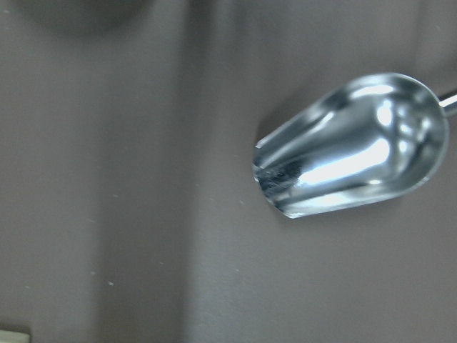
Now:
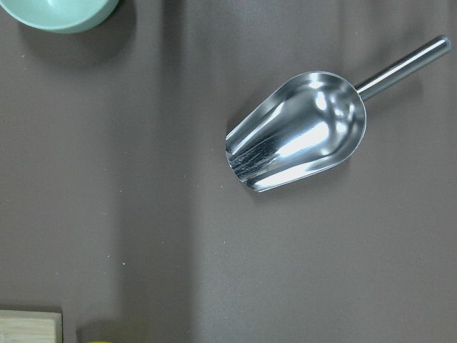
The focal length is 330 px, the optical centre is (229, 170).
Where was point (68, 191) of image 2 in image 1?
[49, 188]
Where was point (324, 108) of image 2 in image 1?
[387, 122]
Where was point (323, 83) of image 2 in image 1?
[392, 90]
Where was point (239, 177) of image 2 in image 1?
[266, 195]
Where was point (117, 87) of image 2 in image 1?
[123, 63]
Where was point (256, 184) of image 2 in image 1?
[286, 207]
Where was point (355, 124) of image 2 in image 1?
[429, 147]
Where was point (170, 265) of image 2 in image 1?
[167, 291]
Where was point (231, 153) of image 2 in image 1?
[259, 166]
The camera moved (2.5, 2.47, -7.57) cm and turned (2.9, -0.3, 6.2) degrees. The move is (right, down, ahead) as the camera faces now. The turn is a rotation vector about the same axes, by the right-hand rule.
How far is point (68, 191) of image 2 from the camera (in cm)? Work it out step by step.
Match in image 1: (49, 188)
Lens distortion: small
With the camera's turn undone = (49, 188) rotated by (-2.9, 0.3, -6.2) degrees = (54, 224)
Shift in y = 224 - 191 = 33 px
Pixels from centre = 224 - 170 = 54 px
Depth = (focal length * move down - pixels from centre * move ahead) / shift = (330 * 2.47 - 54 * (-7.57)) / 33 = (815.1 - (-408.78)) / 33 = 1223.88 / 33 = 37.1 cm
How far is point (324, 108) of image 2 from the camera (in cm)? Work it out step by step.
Match in image 1: (387, 122)
Lens distortion: small
With the camera's turn undone = (387, 122) rotated by (-2.9, 0.3, -6.2) degrees = (383, 122)
Shift in x = 383 - 324 = 59 px
Pixels from centre = 383 - 229 = 154 px
Depth = (focal length * move right - pixels from centre * move ahead) / shift = (330 * 2.5 - 154 * (-7.57)) / 59 = (825 - (-1165.78)) / 59 = 1990.78 / 59 = 33.7 cm
